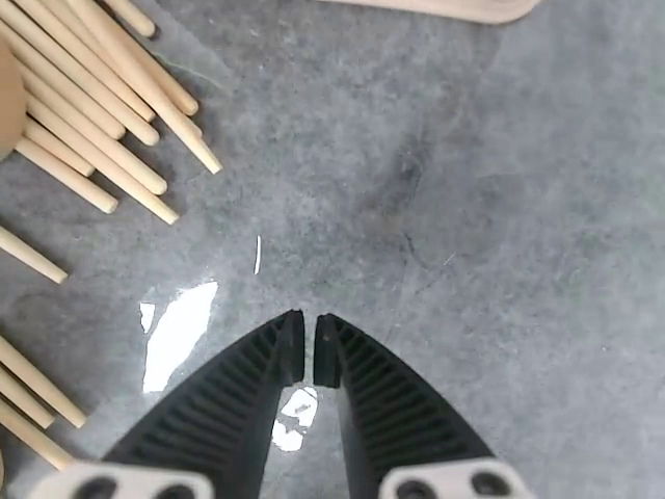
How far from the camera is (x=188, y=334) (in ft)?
0.566

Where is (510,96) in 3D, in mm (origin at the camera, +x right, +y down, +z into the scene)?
(57, -52, 160)

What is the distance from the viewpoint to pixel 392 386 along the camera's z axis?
10.2 cm

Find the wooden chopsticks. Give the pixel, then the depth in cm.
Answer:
[95, 113], 15.5 cm

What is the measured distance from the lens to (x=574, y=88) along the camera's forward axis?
159 millimetres

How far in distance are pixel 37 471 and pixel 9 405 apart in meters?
0.030

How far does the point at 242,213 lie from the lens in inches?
6.50

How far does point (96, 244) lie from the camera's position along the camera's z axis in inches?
6.54

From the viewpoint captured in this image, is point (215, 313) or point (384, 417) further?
point (215, 313)

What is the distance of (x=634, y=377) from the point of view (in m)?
0.178

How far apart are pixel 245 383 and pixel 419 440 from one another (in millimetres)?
39

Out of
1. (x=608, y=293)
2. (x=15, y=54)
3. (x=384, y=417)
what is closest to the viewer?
(x=384, y=417)

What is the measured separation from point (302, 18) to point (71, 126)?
85 mm

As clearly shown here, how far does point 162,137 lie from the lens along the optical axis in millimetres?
160

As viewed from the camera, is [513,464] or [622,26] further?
[513,464]

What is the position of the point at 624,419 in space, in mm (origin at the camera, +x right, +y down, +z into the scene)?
(109, 65, 180)

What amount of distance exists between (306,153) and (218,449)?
105 millimetres

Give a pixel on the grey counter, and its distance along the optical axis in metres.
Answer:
(468, 208), 0.166 metres

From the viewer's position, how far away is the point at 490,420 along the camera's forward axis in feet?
0.591
